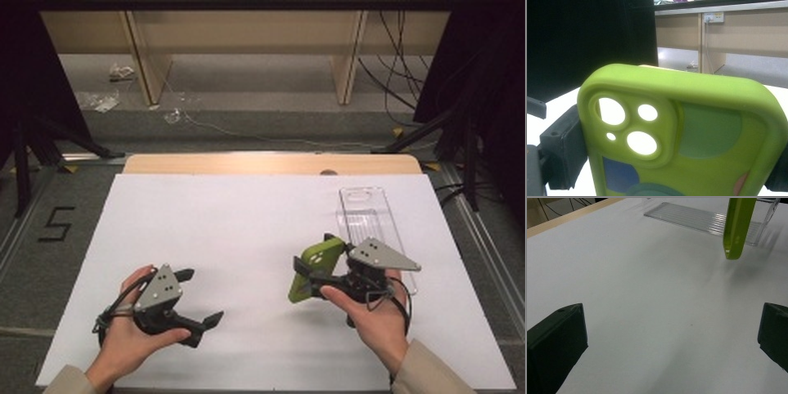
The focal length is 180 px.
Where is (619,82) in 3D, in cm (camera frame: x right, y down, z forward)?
(-1.4, -0.6, 6.7)

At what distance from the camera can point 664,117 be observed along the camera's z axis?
0.220 ft

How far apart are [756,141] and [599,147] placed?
2.57 inches

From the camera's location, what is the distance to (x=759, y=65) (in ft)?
6.779

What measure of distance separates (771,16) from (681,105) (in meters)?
1.602

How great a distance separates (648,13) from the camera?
1.356m

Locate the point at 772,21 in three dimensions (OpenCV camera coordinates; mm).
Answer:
(828, -556, 1329)

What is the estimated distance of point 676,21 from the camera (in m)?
1.747

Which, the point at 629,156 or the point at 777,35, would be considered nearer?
the point at 629,156

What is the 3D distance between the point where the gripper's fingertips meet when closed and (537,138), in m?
0.335

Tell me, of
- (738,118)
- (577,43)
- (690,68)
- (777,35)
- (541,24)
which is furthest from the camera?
(690,68)

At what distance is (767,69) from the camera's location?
6.359ft

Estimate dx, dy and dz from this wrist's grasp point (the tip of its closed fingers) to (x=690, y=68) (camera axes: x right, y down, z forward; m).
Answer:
(0.395, -0.357, 2.070)

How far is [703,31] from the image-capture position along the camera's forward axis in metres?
1.645

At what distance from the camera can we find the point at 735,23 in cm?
147.1

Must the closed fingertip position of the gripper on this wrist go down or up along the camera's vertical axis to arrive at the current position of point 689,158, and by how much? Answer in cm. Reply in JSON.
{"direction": "down", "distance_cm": 1.8}

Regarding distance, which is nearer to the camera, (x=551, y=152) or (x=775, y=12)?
(x=551, y=152)

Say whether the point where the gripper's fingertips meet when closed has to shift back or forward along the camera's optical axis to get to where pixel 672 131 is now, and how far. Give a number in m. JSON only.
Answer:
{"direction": "back", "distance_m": 0.044}

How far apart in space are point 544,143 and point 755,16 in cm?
164.2

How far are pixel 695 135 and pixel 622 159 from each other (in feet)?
0.117

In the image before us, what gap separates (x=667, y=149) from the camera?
7.3 centimetres

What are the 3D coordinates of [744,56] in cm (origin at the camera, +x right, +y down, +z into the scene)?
(111.4, -52.6, 233.6)

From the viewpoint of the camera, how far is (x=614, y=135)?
0.076m

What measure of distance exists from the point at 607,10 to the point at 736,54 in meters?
1.782

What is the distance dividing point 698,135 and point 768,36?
163.2cm

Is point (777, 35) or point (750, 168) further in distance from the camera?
point (777, 35)

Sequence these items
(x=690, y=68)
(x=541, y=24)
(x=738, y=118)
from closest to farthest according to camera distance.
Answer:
(x=738, y=118), (x=541, y=24), (x=690, y=68)
